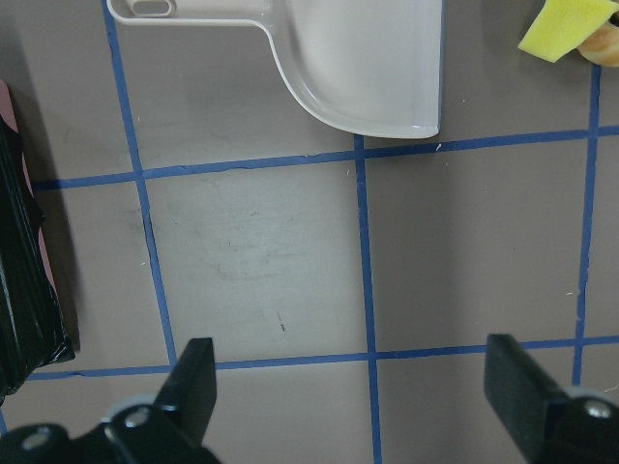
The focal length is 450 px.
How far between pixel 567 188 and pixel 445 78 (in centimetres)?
17.6

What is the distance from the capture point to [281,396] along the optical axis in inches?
21.86

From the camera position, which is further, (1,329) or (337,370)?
(337,370)

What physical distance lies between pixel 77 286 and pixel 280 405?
0.280 meters

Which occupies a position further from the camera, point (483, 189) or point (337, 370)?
point (337, 370)

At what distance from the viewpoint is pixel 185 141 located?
481mm

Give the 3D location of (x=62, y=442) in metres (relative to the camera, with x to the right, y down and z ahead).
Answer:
(-0.052, 0.043, 0.092)

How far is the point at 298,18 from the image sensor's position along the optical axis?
0.445 meters

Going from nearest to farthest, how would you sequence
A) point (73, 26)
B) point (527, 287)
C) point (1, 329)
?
1. point (1, 329)
2. point (73, 26)
3. point (527, 287)

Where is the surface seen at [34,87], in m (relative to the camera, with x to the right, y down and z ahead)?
(-0.297, -0.150, 0.472)

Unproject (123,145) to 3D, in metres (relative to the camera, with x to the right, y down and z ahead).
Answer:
(-0.208, -0.092, 0.484)

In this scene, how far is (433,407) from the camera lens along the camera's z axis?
552 millimetres

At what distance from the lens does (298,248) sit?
1.662 ft

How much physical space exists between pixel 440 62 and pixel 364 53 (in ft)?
0.249

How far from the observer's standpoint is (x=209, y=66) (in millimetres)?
462

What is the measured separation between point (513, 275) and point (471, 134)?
164mm

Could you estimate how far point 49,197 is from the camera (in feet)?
1.646

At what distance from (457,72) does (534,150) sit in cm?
11.5

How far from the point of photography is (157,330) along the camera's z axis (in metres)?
0.538

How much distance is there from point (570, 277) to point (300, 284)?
11.89 inches

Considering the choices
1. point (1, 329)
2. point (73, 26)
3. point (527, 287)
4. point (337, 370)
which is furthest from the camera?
point (337, 370)

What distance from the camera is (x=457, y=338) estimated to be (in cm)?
52.8
